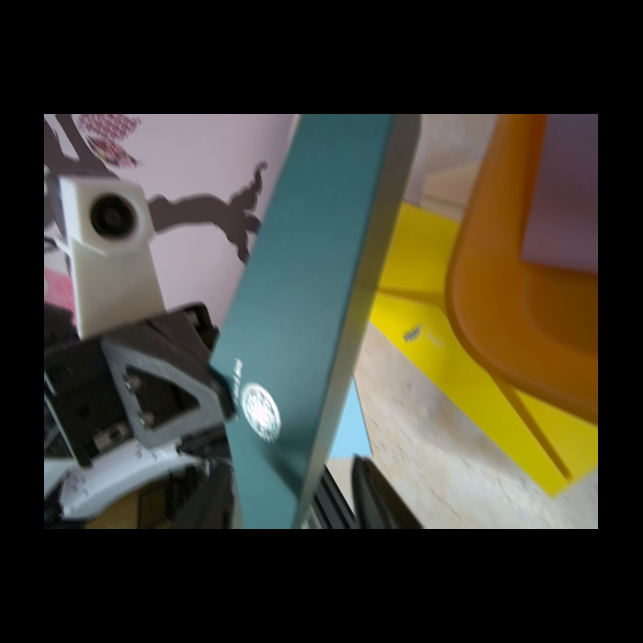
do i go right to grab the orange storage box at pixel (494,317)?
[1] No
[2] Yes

2

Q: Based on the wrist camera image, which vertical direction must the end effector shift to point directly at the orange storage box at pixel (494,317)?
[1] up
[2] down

1

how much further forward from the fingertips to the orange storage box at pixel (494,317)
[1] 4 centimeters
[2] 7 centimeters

2

